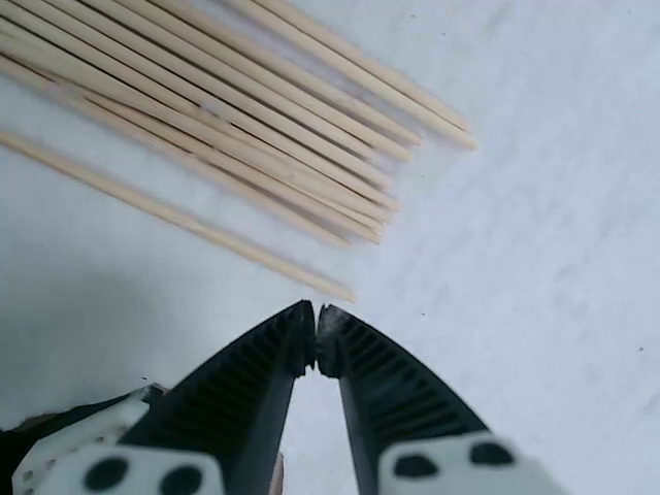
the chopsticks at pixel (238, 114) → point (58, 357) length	137 millimeters
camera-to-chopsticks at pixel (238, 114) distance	196 millimeters
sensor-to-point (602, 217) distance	227 millimeters
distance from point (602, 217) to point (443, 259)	80 millimeters
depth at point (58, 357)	213 millimeters
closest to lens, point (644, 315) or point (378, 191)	point (378, 191)
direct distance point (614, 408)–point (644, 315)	56 millimeters
